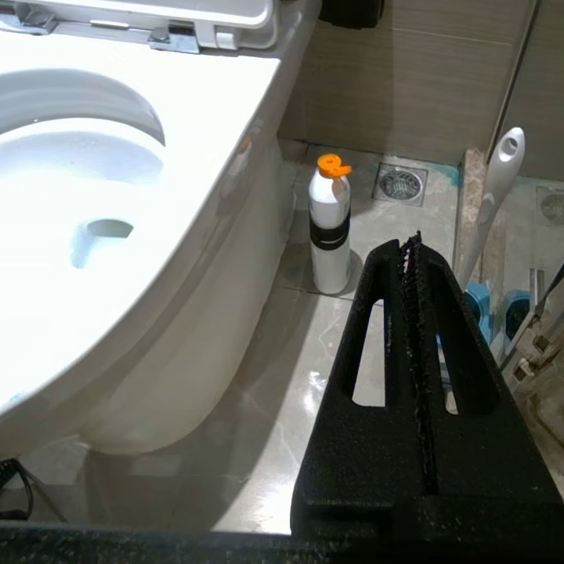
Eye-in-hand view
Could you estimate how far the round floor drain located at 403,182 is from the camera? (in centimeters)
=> Maybe 94.4 centimeters.
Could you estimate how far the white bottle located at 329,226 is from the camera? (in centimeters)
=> Maybe 67.8 centimeters.
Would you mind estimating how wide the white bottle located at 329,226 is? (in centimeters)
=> Around 5.5 centimeters across.
